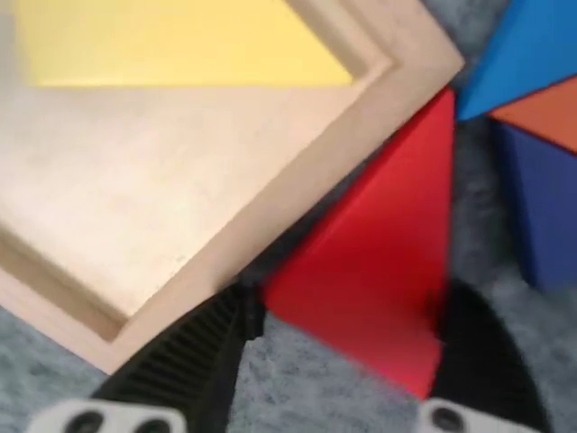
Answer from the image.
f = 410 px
Q: How far from the camera would you say the red triangle @ [379, 271] is? No need to be exact. Reply in plain English.
A: Maybe 11 cm.
Q: The surface at [328, 62] — depth? No need to be exact. Reply in plain English.
A: Roughly 10 cm from the viewpoint.
Q: Is it the surface at [546, 133] or the surface at [51, 414] that's farther from the camera? Reply in plain English.
A: I'd go with the surface at [546, 133].
Q: 5 cm — is the surface at [459, 305] closer than that to the camera?
A: No.
Q: Depth to the surface at [225, 240], please. No need to be exact. Reply in plain English.
A: It's roughly 11 cm from the lens.
Q: Looking at this photo, what's the depth of the surface at [423, 118]? No need to be exact. Reply in plain English.
A: 10 cm.
Q: From the viewpoint of this shot, is the surface at [405, 24] under 4 cm away?
A: No.
